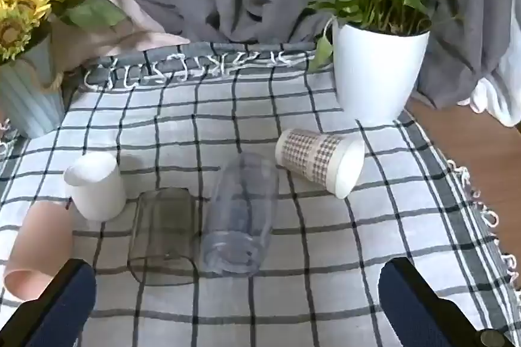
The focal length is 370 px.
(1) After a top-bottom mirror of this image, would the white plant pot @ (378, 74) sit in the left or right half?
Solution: right
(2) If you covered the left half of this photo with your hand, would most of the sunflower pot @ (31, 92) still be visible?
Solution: no
